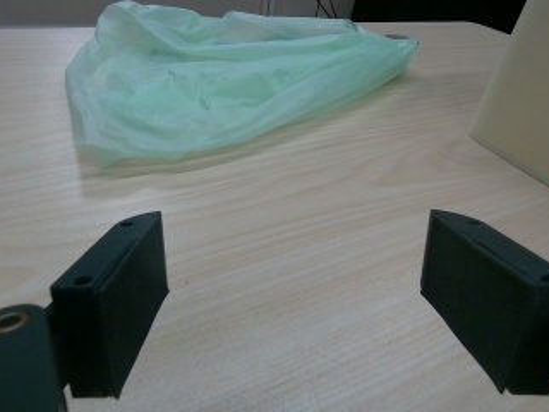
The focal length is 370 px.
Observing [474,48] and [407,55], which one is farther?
[474,48]

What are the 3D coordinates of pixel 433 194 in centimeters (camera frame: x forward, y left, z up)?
(25.0, -10.5, 0.7)

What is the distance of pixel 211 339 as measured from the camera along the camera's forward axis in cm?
15.1

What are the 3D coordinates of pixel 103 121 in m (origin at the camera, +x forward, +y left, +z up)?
(0.238, 0.111, 0.055)

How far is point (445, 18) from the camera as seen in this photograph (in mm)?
1418

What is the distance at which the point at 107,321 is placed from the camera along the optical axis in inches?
2.67

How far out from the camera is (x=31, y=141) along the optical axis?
23.7 centimetres

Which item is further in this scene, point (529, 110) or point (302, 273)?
point (529, 110)

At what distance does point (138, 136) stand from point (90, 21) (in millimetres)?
1464

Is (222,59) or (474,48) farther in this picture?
(474,48)

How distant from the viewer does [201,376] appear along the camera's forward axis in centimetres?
13.9

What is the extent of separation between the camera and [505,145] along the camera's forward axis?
29.7cm

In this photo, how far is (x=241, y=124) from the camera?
0.870ft

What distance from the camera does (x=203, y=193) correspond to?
22.1 cm

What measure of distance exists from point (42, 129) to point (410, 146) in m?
0.27

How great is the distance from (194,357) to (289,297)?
0.05 meters

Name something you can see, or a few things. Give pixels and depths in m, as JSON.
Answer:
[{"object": "bag", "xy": [220, 78], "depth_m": 0.298}]

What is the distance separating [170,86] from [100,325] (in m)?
0.25
